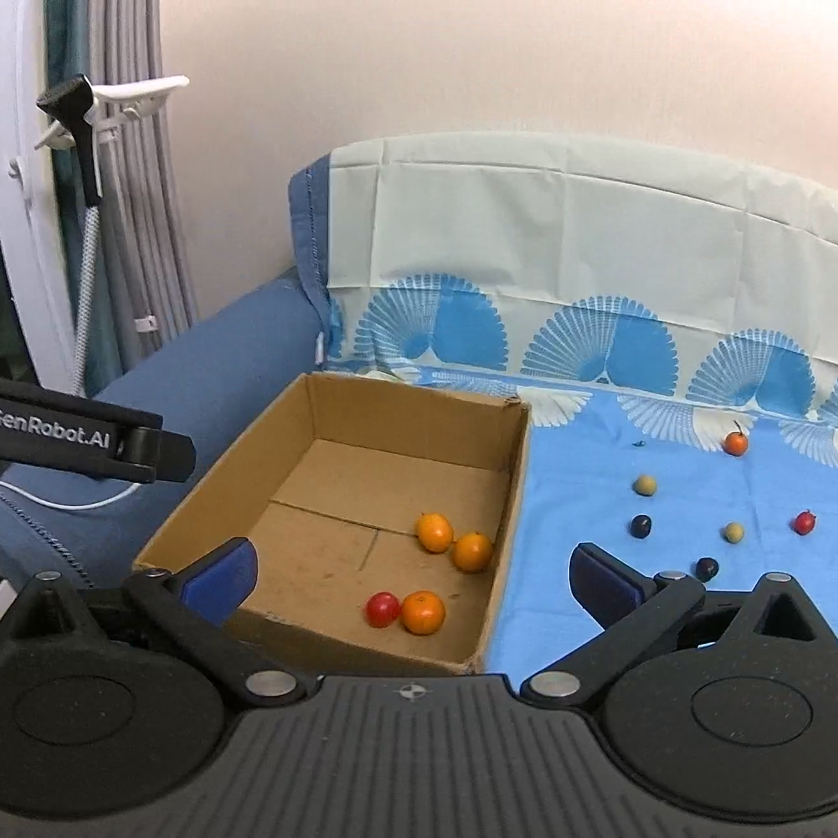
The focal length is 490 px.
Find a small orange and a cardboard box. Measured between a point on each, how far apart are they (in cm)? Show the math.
Small orange: pixel (424, 612), depth ≈ 38.7 cm
Cardboard box: pixel (327, 481), depth ≈ 57.3 cm
Difference in the image plane ≈ 14.5 cm
Depth difference = 57.3 - 38.7 = 18.6 cm
Straight-line distance = sqrt(difference in the image plane^2 + depth difference^2) = sqrt(14.5^2 + 18.6^2) = 23.6 cm
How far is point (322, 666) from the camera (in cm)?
31.3
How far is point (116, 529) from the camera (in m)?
0.383
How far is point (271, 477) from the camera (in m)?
0.542
